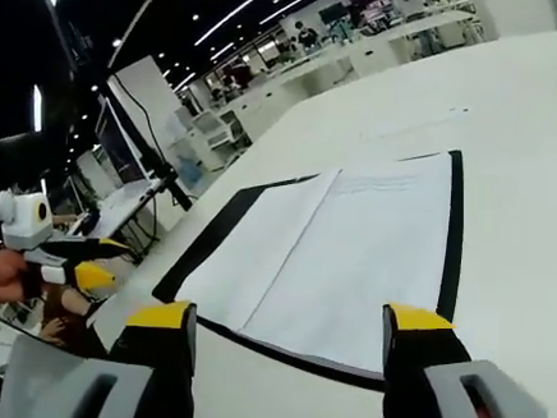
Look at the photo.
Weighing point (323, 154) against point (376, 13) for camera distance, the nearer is point (323, 154).
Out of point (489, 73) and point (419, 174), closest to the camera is point (419, 174).
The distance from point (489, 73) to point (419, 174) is 43.5 cm.
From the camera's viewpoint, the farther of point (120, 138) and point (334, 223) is point (120, 138).
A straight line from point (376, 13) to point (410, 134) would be 499.3 cm long.
